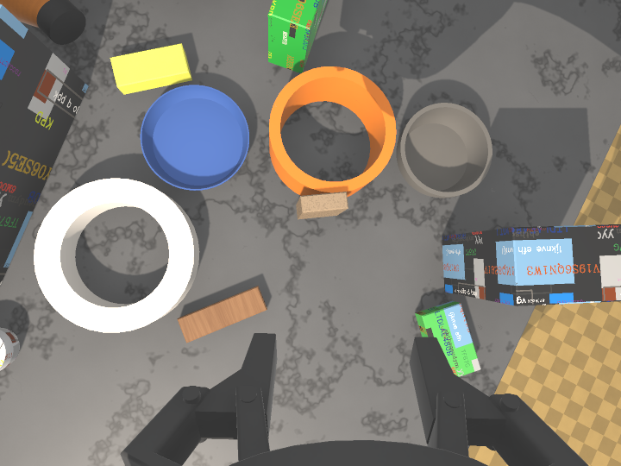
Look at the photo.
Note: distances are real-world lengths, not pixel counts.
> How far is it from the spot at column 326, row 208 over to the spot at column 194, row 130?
Approx. 129 mm.
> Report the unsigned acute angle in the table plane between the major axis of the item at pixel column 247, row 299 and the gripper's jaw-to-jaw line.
Approx. 23°.
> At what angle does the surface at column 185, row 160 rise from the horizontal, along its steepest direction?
Approx. 0°.
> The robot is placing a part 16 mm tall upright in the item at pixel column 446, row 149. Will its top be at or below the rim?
Yes.
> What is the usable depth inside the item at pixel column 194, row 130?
Approx. 12 mm.
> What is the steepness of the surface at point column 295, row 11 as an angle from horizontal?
Approx. 0°.
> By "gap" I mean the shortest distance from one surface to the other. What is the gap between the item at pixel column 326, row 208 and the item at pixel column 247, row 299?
Approx. 61 mm.
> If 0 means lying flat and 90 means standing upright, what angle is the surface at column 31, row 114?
Approx. 90°.
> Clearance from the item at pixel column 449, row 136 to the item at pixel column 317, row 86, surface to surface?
Approx. 9 mm.
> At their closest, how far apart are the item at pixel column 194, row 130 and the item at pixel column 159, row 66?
Approx. 10 mm.
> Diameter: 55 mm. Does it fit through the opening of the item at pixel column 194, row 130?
Yes.
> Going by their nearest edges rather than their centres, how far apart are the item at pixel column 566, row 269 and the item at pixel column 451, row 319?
Approx. 8 mm.
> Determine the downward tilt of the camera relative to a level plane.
Approx. 84°.
